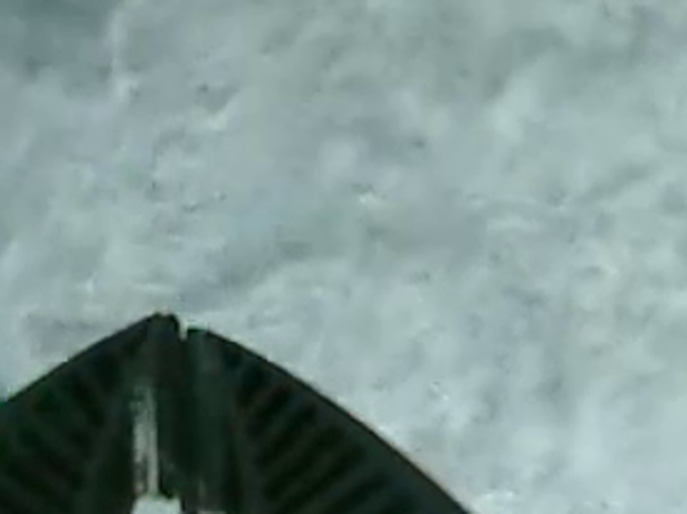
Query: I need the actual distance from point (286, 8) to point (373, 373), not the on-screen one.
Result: 5.8 centimeters
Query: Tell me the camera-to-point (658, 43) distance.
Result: 16.0 centimeters
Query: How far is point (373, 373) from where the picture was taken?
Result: 17.7 centimeters
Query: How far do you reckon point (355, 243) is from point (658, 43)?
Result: 5.1 centimeters
